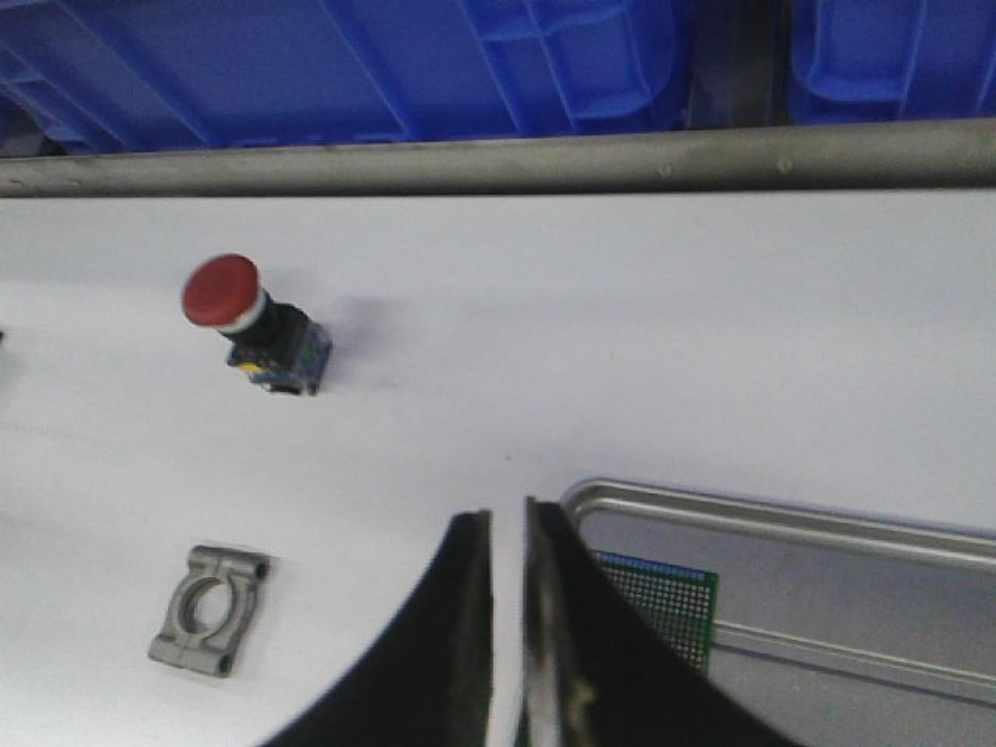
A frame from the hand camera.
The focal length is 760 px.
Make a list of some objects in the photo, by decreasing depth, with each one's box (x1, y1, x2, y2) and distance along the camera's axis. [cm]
blue plastic bin: [0, 0, 694, 153]; 41.3 cm
gray metal bracket: [148, 546, 269, 677]; 32.6 cm
blue plastic bin: [787, 0, 996, 123]; 30.2 cm
green circuit board: [594, 551, 719, 672]; 28.6 cm
gray tray: [563, 481, 996, 747]; 26.7 cm

